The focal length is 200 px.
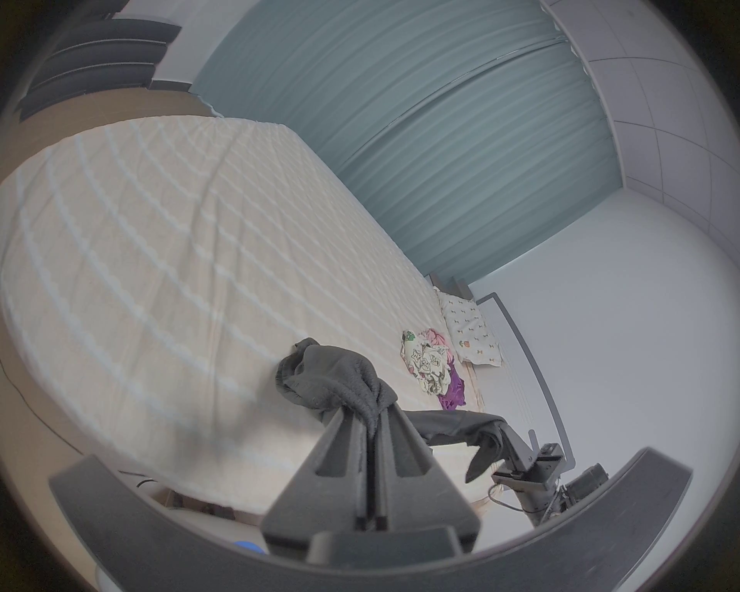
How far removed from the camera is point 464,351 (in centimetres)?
119.4

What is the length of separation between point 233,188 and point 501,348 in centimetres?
172.6

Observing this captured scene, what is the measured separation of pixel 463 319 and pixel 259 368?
1.467m

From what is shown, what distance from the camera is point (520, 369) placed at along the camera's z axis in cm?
110.5

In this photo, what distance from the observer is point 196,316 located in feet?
0.768

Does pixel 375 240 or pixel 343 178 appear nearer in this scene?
pixel 375 240

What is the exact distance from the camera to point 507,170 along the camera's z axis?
1275 mm

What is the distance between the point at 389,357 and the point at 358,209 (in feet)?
2.951

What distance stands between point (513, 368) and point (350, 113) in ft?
7.044

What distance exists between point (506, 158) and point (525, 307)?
4.020 ft

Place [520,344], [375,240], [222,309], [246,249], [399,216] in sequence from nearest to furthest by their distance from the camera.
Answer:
[222,309] → [246,249] → [375,240] → [520,344] → [399,216]

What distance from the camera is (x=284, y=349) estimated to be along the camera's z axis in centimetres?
33.4

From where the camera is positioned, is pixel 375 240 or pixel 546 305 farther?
pixel 546 305

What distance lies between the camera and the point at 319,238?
2.031 feet

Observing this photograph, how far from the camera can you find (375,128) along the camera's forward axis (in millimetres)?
1202

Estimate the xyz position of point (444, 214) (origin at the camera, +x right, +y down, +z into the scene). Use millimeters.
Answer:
(646, -701, 1587)

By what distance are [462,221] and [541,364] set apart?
1293 millimetres

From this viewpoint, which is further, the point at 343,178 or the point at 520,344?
the point at 343,178

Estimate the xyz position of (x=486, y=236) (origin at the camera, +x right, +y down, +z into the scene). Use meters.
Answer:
(1.092, -0.554, 1.668)

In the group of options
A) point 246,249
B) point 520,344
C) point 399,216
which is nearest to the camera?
point 246,249

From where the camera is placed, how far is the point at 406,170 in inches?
54.91

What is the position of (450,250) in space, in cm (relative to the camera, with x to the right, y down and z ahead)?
(76.9, -43.1, 179.7)

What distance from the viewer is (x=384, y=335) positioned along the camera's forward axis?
25.01 inches
